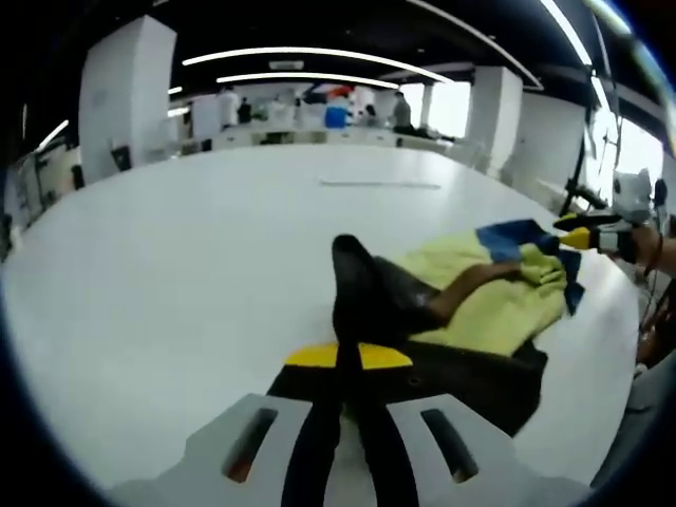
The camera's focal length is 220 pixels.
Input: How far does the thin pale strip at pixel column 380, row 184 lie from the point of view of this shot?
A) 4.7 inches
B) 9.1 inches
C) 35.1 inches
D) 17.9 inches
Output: D)
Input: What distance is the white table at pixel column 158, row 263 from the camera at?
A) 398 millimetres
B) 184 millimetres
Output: B)
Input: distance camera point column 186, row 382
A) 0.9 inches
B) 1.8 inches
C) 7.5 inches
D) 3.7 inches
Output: D)
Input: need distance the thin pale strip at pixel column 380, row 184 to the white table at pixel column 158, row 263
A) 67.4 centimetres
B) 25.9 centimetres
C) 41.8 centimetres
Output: C)
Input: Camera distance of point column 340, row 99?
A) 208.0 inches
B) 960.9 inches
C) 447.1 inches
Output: A)
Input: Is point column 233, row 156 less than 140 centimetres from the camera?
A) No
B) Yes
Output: B)
